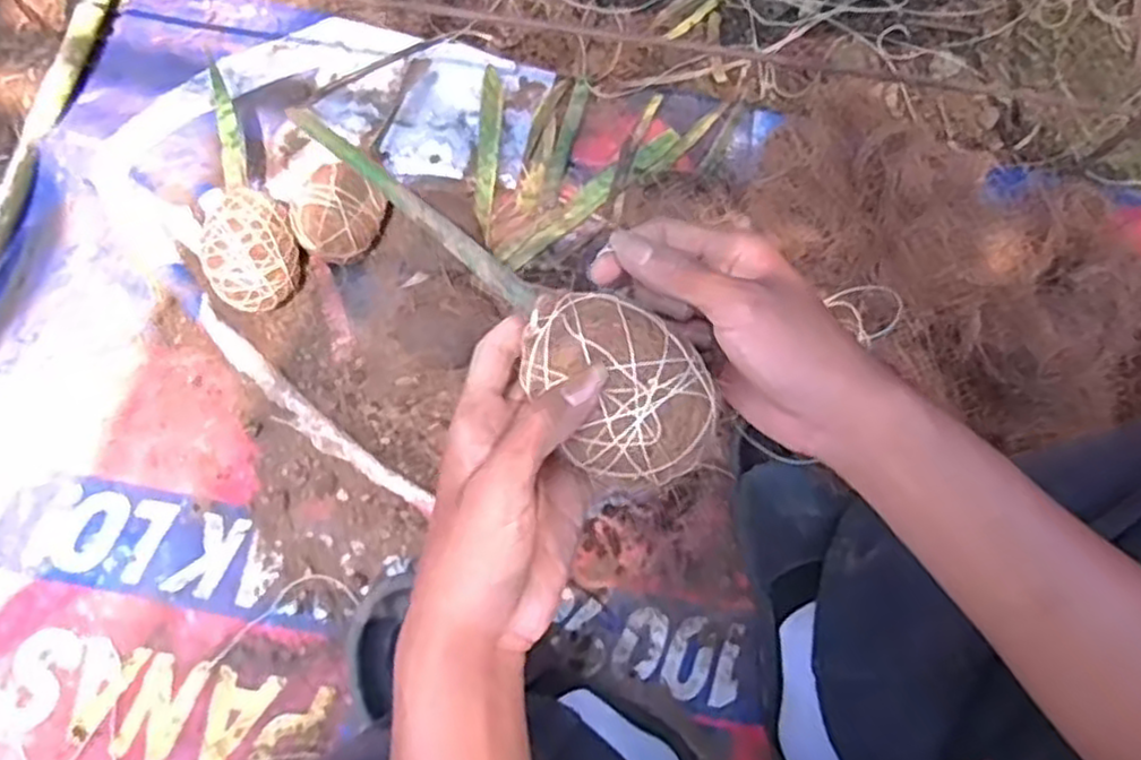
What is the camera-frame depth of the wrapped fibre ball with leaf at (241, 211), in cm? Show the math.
Edges: (210, 65), (293, 296)
Actual span across the line of sight ≈ 20.2 cm
Apparent span = √((293 − 210)² + (296 − 65)²) = 245 px
Focal length ≈ 800 px
Distance = focal length × actual span ÷ apparent span = 800 × 20.2 ÷ 245 = 66.0 cm
